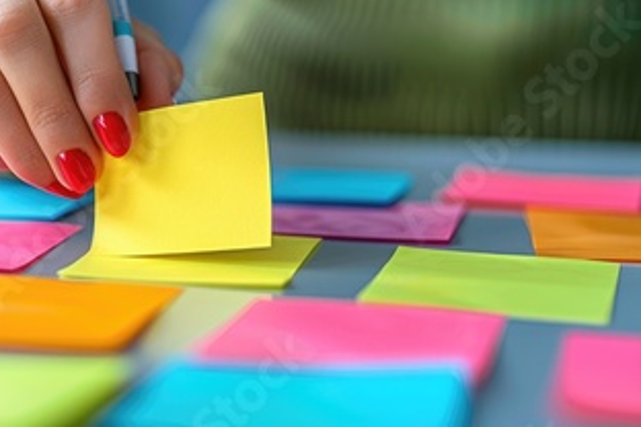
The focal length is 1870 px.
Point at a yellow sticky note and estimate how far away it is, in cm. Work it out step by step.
Position in the image: (204, 265)
Edge pixels: (60, 272), (311, 253)
Size in pixels = √((311 − 60)² + (272 − 253)²) = 252 px
Physical size ≈ 7.8 cm
Depth = focal length × physical size / size in pixels = 1870 × 7.8 / 252 = 57.9 cm
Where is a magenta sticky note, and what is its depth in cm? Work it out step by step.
Position in the image: (354, 335)
Edge pixels: (210, 335), (498, 339)
Size in pixels = √((498 − 210)² + (339 − 335)²) = 288 px
Physical size ≈ 7.7 cm
Depth = focal length × physical size / size in pixels = 1870 × 7.7 / 288 = 50.0 cm
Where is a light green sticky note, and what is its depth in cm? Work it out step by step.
Position in the image: (498, 284)
Edge pixels: (374, 278), (615, 292)
Size in pixels = √((615 − 374)² + (292 − 278)²) = 241 px
Physical size ≈ 7.2 cm
Depth = focal length × physical size / size in pixels = 1870 × 7.2 / 241 = 55.9 cm
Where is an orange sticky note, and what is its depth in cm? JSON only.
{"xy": [23, 315], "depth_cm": 51.9}
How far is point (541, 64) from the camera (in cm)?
94.1
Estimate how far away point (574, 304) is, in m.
0.540
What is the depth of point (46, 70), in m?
0.629
